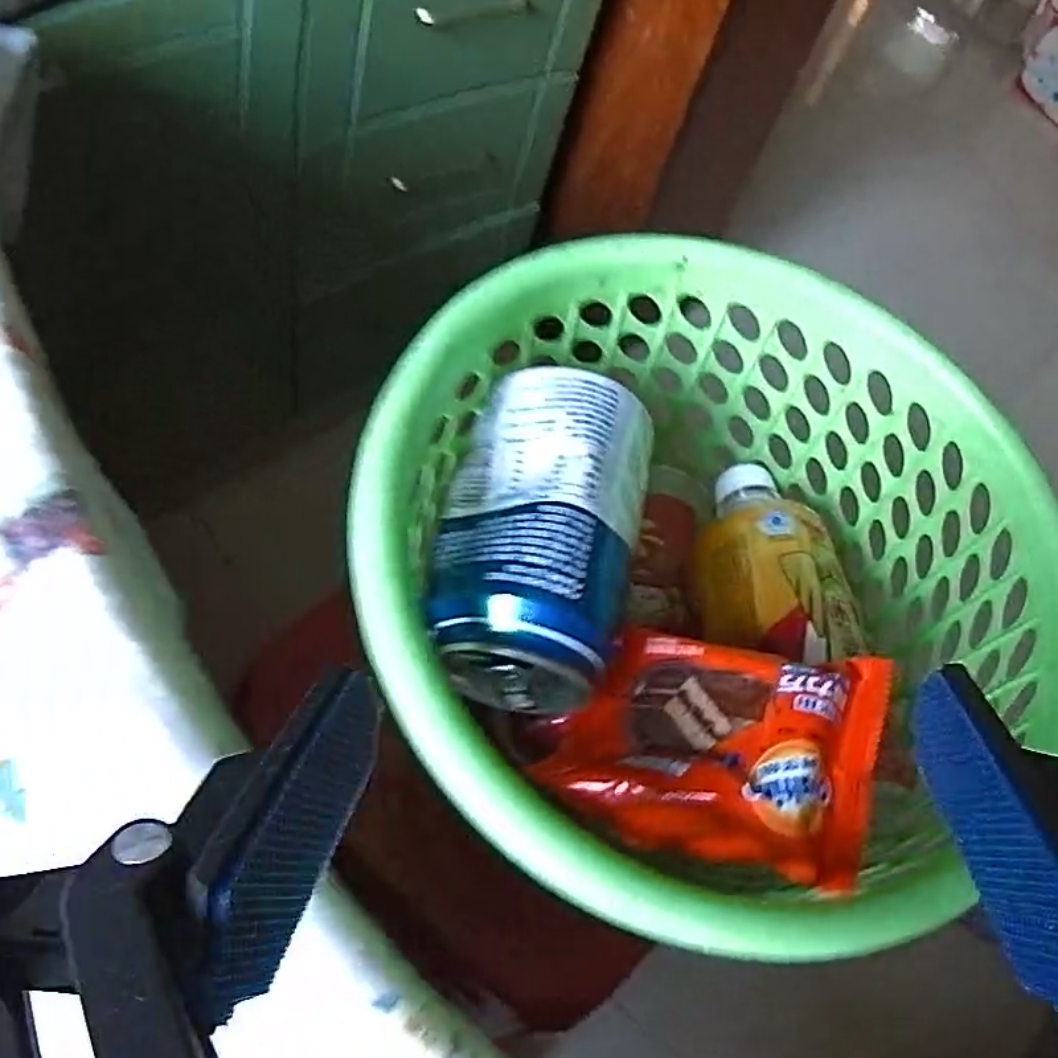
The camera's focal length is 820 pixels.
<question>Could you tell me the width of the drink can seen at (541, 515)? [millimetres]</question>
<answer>63 mm or so.</answer>
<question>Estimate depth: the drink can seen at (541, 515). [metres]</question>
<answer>The camera is 0.254 m from the drink can seen at (541, 515).</answer>
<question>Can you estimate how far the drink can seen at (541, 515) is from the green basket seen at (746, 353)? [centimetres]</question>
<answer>About 15.1 cm, straight-line.</answer>
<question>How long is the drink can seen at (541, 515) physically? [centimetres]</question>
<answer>My estimate is 11.9 cm.</answer>
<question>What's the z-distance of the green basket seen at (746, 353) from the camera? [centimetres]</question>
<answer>I'd estimate 36.6 cm.</answer>
